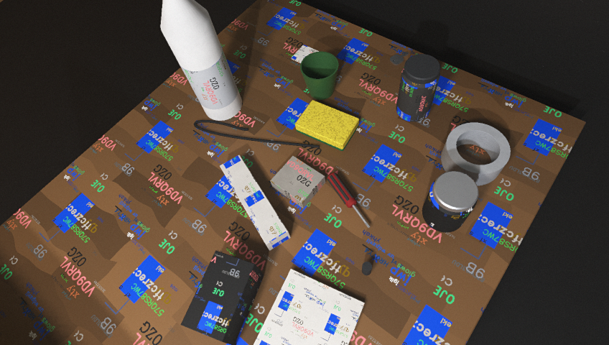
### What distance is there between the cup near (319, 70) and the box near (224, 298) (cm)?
52.3

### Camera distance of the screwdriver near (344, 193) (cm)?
70.4

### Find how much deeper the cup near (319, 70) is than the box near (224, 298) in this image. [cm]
26.7

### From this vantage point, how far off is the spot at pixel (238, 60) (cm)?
93.4

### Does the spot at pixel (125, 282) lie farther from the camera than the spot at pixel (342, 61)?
no

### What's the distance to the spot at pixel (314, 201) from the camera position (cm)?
72.7

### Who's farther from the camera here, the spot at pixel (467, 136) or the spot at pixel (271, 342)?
spot at pixel (467, 136)

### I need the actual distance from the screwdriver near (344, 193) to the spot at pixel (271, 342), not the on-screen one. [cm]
28.2

